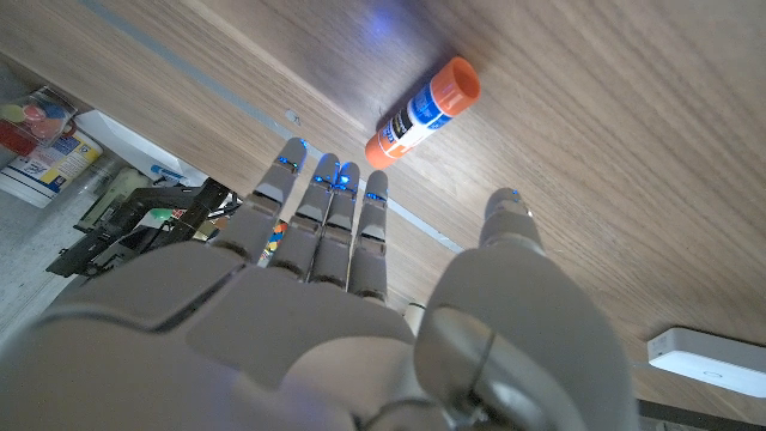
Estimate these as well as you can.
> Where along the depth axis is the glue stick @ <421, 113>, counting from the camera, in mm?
Relative to the camera, the glue stick @ <421, 113> sits at a depth of 176mm.
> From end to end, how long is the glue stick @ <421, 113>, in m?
The span of the glue stick @ <421, 113> along its longest direction is 0.104m.
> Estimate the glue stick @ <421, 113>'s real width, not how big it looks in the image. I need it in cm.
From the image, the width of the glue stick @ <421, 113> is estimated at 2.6cm.
